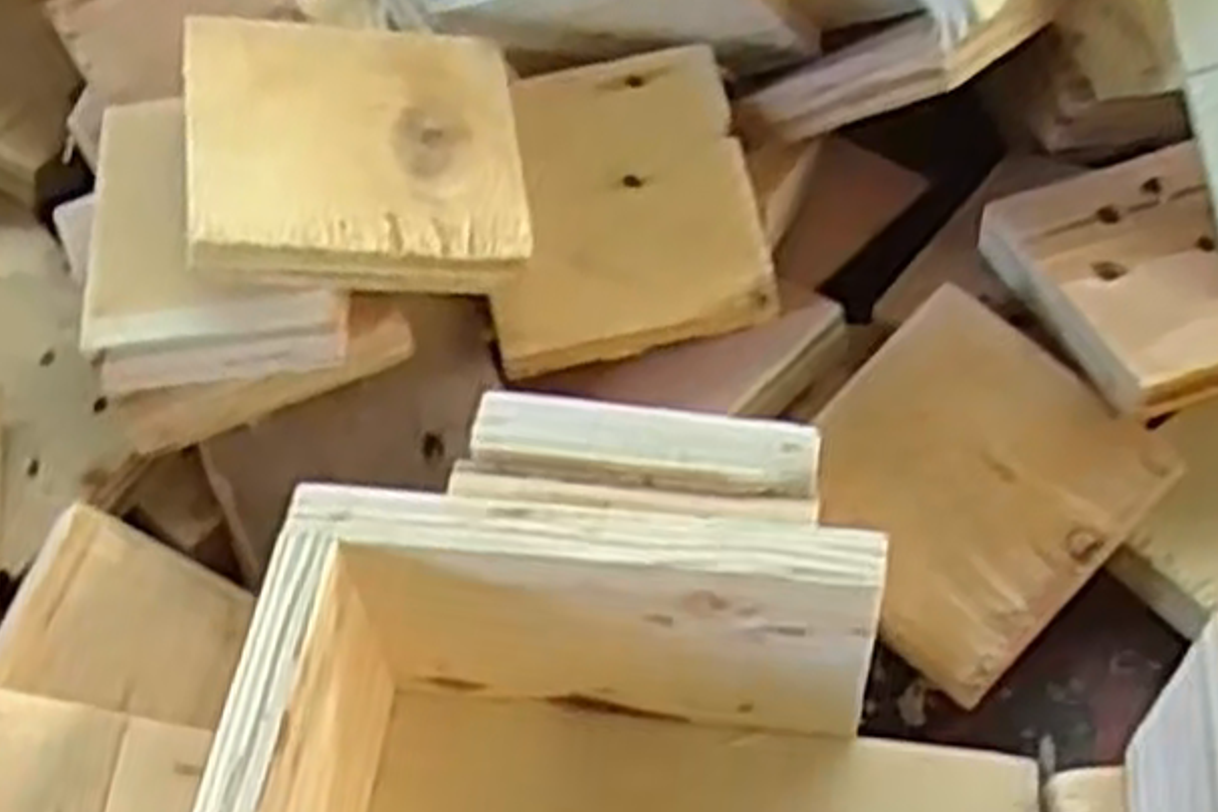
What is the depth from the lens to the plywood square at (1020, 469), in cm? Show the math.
Edges: (1100, 397), (881, 639)
True span across the line of sight ≈ 9.2 cm
Apparent span = √((1100 − 881)² + (639 − 397)²) = 326 px
Focal length ≈ 1470 px
Depth = focal length × true span ÷ apparent span = 1470 × 9.2 ÷ 326 = 41.5 cm
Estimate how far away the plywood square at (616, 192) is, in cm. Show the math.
Edges: (586, 66), (645, 352)
True span across the line of sight ≈ 8.8 cm
Apparent span = √((645 − 586)² + (352 − 66)²) = 292 px
Depth = focal length × true span ÷ apparent span = 1470 × 8.8 ÷ 292 = 44.3 cm
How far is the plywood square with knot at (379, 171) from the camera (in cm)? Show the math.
Edges: (185, 158), (523, 160)
True span across the line of sight ≈ 9.3 cm
Apparent span = √((523 − 185)² + (160 − 158)²) = 338 px
Depth = focal length × true span ÷ apparent span = 1470 × 9.3 ÷ 338 = 40.4 cm
